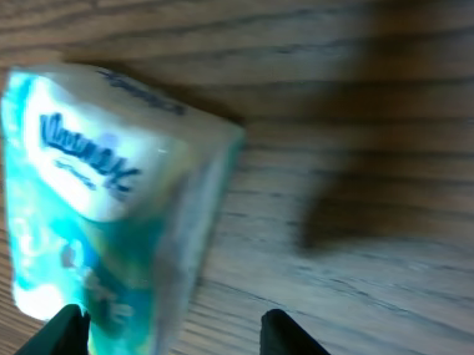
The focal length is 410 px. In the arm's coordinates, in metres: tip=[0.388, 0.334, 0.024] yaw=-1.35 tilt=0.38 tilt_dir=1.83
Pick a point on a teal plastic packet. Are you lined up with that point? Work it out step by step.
Teal plastic packet: at (120, 156)
Where the gripper would land: (221, 260)
Error right in the picture ≈ -0.014 m
Error up in the picture ≈ 0.041 m
Picture right, in the arm's axes = (cos(yaw), sin(yaw)) = (cos(-1.35), sin(-1.35)) = (0.219, -0.976)
Picture up, in the arm's axes = (-sin(yaw), cos(yaw)) = (0.976, 0.219)
Move = error right × picture right + error up × picture up = -0.014 × (0.219, -0.976) + 0.041 × (0.976, 0.219) = (0.037, 0.023) m
Target = tip + move = (0.388, 0.334) + (0.037, 0.023) = (0.425, 0.357) m
Distance to move = √(0.037² + 0.023²) = 0.044 m
Lined up (within 0.02 m)? 0.044 ≥ 0.02, so no
